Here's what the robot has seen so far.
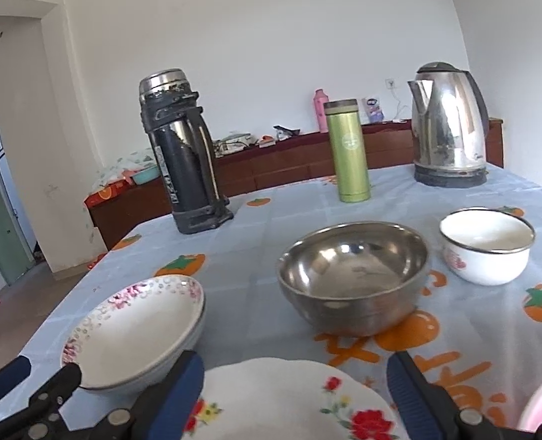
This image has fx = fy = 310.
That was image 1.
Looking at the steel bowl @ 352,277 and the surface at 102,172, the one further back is the surface at 102,172.
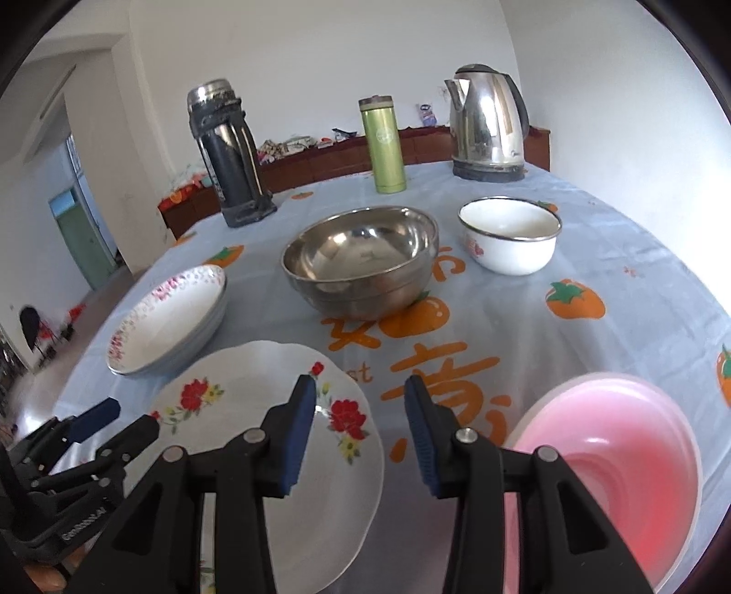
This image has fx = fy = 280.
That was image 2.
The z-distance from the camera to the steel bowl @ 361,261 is 24.3 centimetres.
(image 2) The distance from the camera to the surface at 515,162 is 42.6 centimetres.
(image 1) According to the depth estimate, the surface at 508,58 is 149.9 centimetres from the camera.
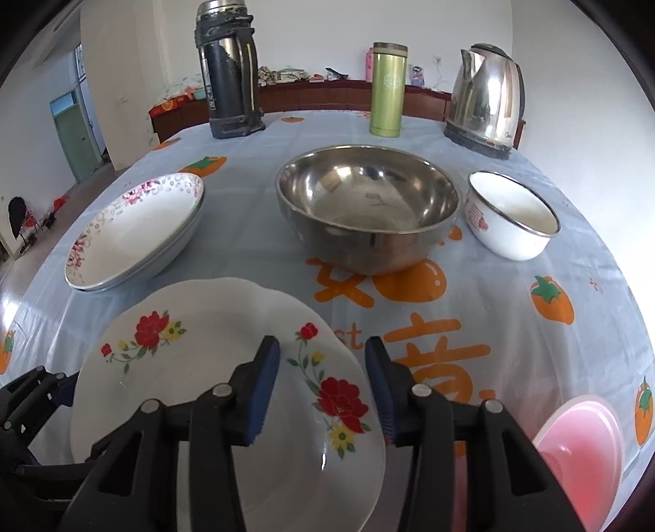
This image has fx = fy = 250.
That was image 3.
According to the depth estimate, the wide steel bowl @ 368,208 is 18.5 centimetres from the camera.
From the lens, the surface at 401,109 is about 36.0 centimetres away.
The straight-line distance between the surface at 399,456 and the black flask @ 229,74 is 57.3 centimetres.
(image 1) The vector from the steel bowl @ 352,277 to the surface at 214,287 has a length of 18.4 centimetres.
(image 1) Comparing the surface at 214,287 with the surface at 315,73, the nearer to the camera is the surface at 214,287.
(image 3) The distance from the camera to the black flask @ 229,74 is 33.2 centimetres.
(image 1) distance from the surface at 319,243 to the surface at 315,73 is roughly 242.6 centimetres
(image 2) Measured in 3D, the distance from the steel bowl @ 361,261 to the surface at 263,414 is 14.9 centimetres.
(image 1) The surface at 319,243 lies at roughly 29.3 centimetres from the camera.
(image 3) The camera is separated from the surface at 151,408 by 6.1 centimetres.
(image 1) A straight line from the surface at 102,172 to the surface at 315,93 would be 209.3 centimetres long.
